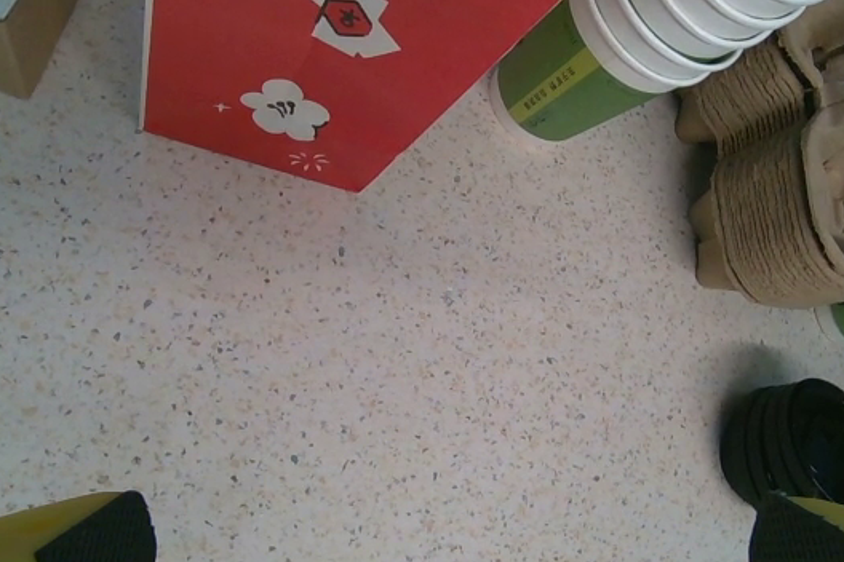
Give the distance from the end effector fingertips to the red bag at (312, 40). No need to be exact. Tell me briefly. Looks like 0.18 metres.
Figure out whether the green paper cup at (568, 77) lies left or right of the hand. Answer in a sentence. That's right.
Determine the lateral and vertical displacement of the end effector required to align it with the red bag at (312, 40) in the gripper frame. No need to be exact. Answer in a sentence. The alignment correction needed for the red bag at (312, 40) in the end effector's frame is 0.05 metres to the left and 0.05 metres up.
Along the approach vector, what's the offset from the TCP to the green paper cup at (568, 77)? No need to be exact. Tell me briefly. About 0.27 metres.
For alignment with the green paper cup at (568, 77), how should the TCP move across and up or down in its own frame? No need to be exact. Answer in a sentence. Shift 0.06 metres to the right and 0.03 metres up.
